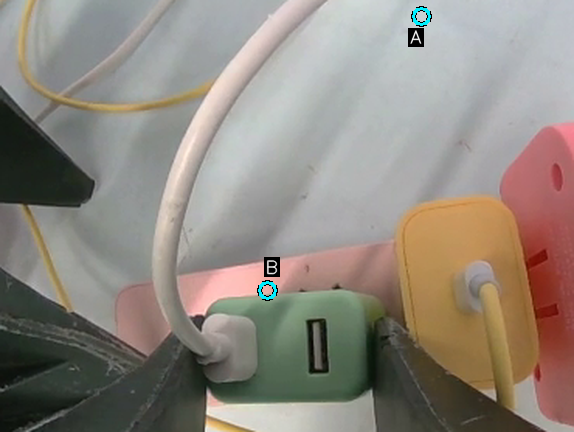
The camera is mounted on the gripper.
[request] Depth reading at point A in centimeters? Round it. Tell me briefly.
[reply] Depth: 21 centimeters.
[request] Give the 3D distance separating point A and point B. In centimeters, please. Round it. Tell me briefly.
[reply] About 11 centimeters.
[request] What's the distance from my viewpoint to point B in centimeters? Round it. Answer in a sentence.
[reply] It's about 19 centimeters away.
